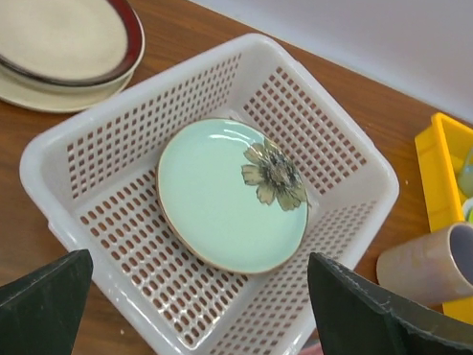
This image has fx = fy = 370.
In the photo, the beige mug located at (449,264) appears, relative to the plastic bin located at (226,329), more to the right.
Since the mint flowered plate located at (233,194) won't move, the beige mug located at (449,264) must go to the left in the image to meet it.
the on-screen vertical direction for getting the beige mug located at (449,264) to the plastic bin located at (226,329) is down
Toward the mint flowered plate located at (233,194), the beige mug located at (449,264) must move in the image in this vertical direction: up.
